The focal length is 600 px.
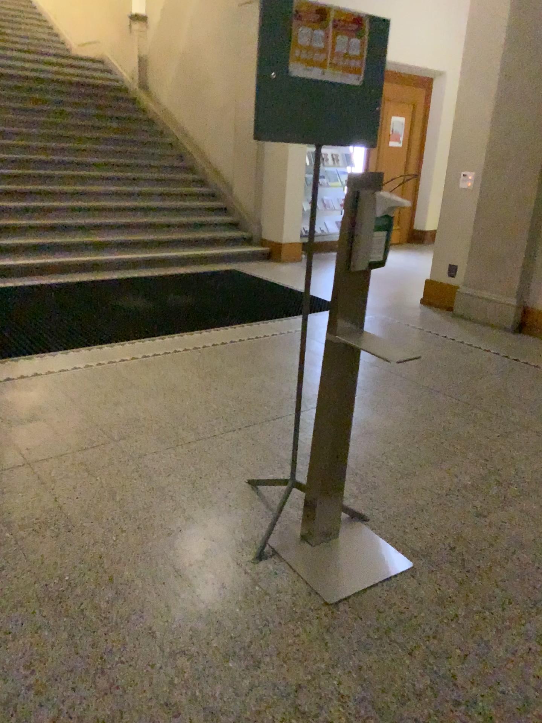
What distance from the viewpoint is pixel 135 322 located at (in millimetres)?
4758

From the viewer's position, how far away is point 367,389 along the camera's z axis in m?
3.71

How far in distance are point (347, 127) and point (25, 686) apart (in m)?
1.91

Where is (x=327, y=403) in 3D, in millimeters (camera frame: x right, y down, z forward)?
(200, 174, 2072)

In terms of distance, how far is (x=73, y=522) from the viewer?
227 centimetres

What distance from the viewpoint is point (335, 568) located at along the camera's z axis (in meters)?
2.11

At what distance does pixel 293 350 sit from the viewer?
4359mm

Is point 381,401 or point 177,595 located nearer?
point 177,595

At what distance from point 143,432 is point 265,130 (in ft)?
5.63

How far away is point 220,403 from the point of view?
342cm

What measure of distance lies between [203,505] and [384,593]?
31.7 inches

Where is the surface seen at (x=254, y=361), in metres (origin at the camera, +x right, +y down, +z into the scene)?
(-0.11, 0.05, 4.11)

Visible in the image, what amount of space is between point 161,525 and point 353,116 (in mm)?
1633

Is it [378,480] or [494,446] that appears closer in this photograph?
[378,480]

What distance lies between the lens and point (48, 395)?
11.1ft

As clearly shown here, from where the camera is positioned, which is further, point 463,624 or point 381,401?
point 381,401

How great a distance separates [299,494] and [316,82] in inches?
63.5

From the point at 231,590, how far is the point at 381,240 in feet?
4.04

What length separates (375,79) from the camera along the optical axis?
2.01m

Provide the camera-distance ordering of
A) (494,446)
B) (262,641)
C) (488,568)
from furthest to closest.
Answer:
(494,446) > (488,568) > (262,641)

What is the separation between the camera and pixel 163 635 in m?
1.78

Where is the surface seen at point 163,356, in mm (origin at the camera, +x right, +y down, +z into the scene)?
(-730, 16, 4109)

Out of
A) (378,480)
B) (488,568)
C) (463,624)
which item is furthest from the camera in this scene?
(378,480)
